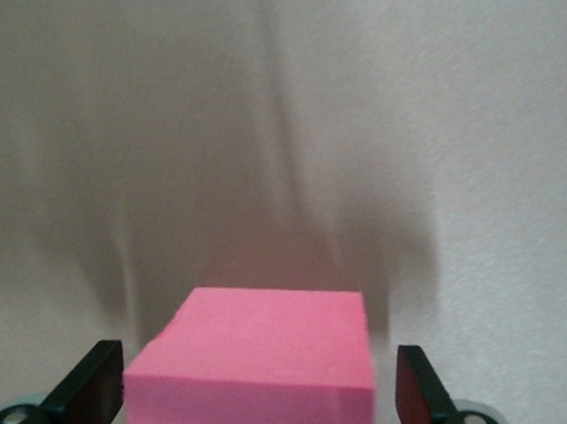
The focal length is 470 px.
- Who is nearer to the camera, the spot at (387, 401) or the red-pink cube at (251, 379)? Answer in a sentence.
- I'd say the red-pink cube at (251, 379).
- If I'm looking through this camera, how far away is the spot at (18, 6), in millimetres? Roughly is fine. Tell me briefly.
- Maybe 154 millimeters.
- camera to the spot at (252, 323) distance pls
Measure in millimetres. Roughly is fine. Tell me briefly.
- Estimated at 139 millimeters.
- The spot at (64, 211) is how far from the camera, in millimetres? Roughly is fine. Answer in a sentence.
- I'd say 167 millimeters.
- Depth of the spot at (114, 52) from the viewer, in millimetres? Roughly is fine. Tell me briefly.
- Roughly 154 millimeters.
